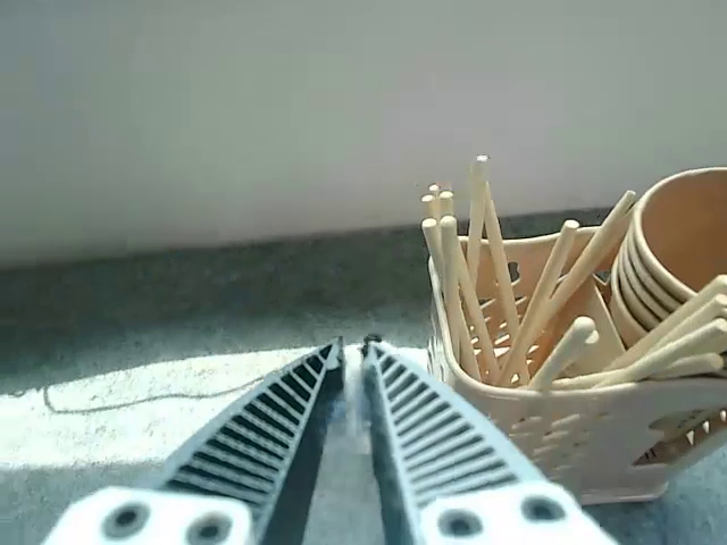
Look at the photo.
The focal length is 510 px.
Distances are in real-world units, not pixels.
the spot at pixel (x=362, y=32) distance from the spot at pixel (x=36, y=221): 0.287 m
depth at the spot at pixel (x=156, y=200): 0.394 m
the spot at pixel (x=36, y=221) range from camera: 0.397 m
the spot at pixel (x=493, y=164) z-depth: 0.402 m
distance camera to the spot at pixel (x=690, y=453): 0.247 m
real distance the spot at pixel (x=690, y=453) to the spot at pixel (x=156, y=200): 0.376 m
